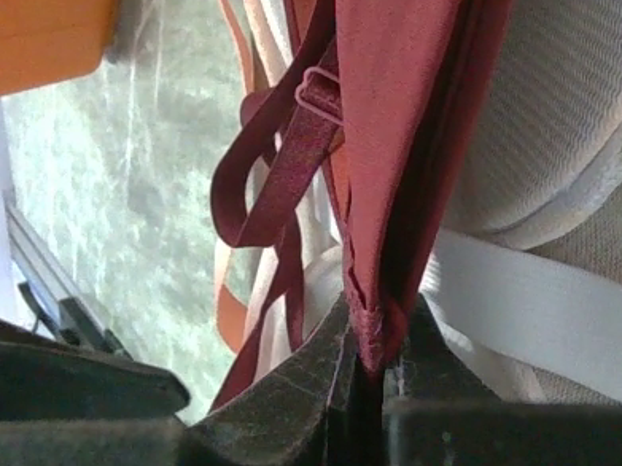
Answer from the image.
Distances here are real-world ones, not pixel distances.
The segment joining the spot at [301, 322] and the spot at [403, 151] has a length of 12.2 cm.
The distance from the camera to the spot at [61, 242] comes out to 58.7 cm.
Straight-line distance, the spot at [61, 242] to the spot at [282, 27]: 43.9 cm.
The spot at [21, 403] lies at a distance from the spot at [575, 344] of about 17.4 cm.
